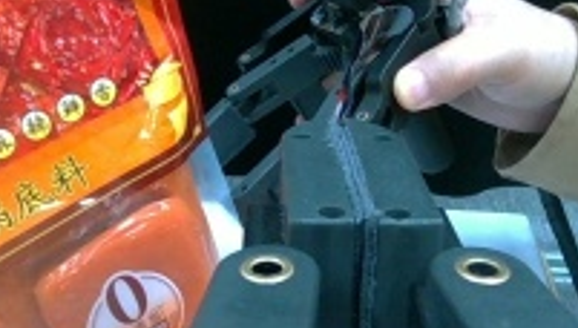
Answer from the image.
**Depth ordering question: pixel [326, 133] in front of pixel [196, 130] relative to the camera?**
Yes

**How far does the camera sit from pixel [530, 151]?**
About 31.9 cm

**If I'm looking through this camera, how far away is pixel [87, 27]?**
About 19.7 cm

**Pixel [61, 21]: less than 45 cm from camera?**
Yes

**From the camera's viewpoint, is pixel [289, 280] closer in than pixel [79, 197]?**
Yes

